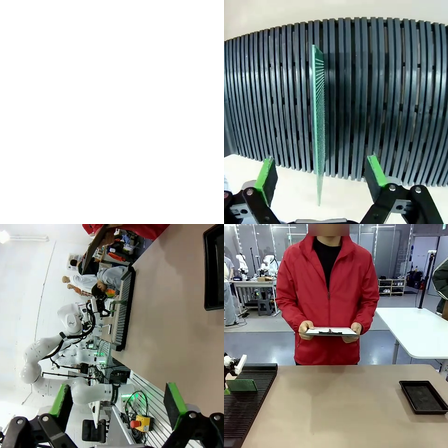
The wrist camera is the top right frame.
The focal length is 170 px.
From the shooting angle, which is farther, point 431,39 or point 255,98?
point 255,98

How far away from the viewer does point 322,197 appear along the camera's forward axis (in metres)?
0.217

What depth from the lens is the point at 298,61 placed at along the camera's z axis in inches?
6.56

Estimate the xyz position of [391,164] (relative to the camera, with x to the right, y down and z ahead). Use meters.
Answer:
(0.062, 0.058, 0.174)

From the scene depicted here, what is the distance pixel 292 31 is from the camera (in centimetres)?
16.4

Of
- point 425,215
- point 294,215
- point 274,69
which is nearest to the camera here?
point 425,215

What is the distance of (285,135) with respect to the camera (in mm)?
194

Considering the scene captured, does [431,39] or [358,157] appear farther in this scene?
[358,157]

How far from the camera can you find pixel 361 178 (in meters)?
0.188

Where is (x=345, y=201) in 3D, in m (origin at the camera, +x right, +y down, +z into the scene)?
(0.014, 0.122, 0.210)

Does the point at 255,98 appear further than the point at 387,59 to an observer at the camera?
Yes

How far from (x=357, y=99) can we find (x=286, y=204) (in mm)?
212

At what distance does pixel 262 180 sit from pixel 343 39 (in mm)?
139

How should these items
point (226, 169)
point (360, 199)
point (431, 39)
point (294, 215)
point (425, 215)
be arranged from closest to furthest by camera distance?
point (425, 215) < point (431, 39) < point (360, 199) < point (294, 215) < point (226, 169)

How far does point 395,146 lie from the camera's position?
0.169 metres

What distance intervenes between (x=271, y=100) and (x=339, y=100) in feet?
0.265

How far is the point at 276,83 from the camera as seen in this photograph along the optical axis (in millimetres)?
181

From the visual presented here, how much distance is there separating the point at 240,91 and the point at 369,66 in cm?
16.1

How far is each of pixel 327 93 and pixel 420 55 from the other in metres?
0.099

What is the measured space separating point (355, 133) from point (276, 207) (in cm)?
21.5

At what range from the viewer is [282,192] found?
23.6 centimetres

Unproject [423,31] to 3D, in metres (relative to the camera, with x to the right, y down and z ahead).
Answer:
(0.084, -0.075, 0.132)

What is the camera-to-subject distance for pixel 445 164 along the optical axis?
0.508 feet
